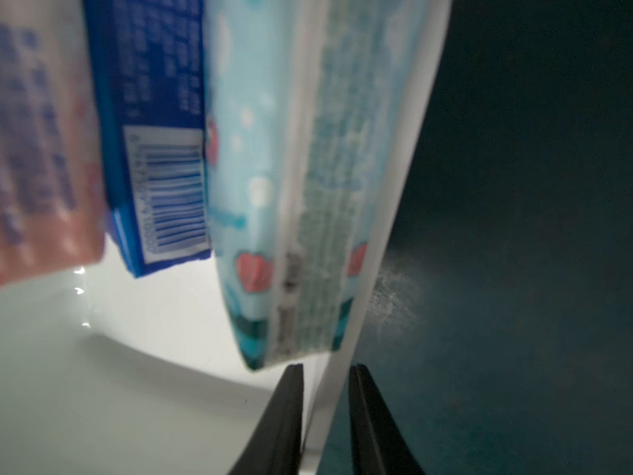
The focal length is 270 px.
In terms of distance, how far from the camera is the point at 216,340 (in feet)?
0.52

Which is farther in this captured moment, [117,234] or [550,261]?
[550,261]

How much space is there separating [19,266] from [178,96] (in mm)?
45

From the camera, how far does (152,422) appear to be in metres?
0.16

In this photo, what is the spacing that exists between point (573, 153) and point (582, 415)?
5.32 inches

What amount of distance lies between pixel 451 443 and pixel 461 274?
10.8cm

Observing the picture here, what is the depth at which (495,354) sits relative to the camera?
14.0 cm

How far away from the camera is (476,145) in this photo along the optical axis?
4.30 inches

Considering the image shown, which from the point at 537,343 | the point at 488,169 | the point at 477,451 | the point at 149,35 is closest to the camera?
the point at 149,35

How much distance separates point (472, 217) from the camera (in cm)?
11.9

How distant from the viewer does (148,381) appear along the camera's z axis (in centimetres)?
16.7

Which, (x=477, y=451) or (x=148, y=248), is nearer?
(x=148, y=248)

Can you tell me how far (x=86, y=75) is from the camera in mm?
53

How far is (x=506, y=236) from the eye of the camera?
120 mm

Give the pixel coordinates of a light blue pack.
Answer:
(253, 164)

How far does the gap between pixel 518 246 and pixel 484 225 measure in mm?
19

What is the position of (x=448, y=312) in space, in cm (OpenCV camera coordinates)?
(6.8, 3.6, 13.6)

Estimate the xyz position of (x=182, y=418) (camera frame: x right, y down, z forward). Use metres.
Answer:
(-0.083, 0.104, 0.166)
